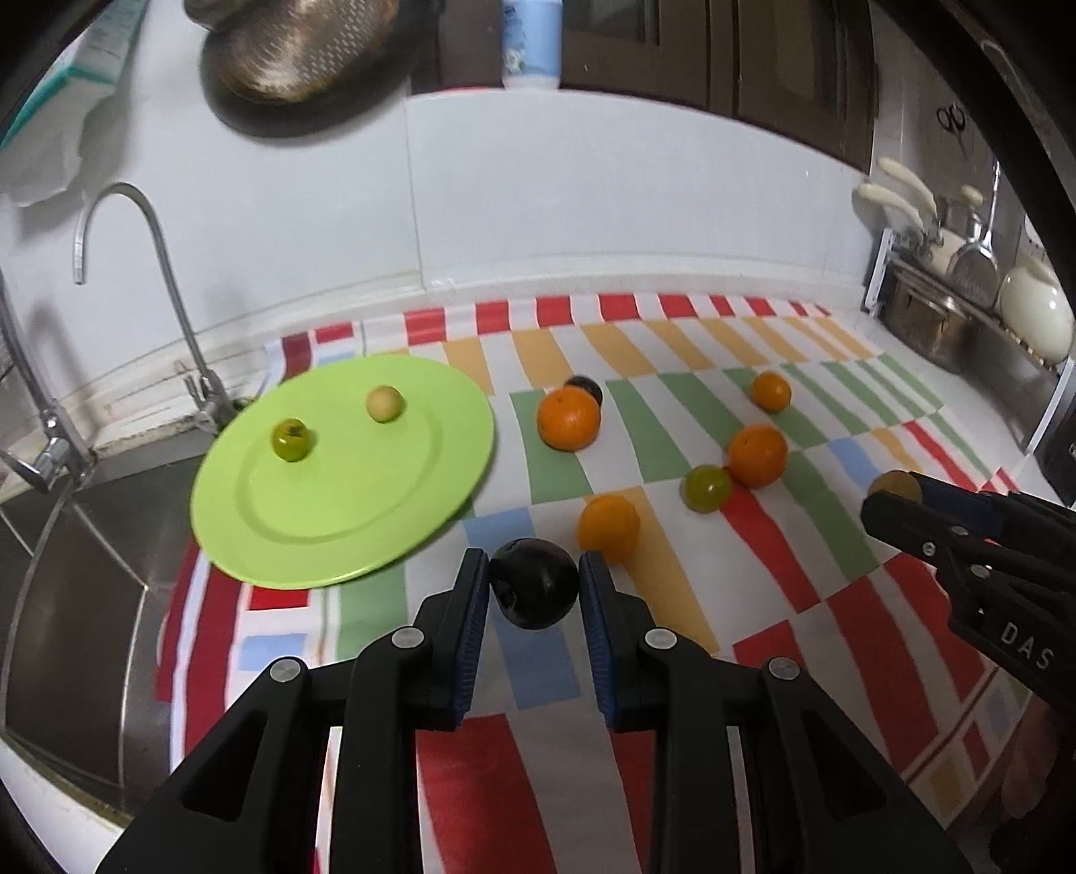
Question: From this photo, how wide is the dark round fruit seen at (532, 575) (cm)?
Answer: ~2.5 cm

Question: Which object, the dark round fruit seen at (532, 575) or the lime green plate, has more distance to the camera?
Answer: the lime green plate

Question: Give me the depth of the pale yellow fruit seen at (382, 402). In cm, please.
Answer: ~27.6 cm

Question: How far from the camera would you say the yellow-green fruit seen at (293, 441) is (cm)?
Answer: ~24.7 cm

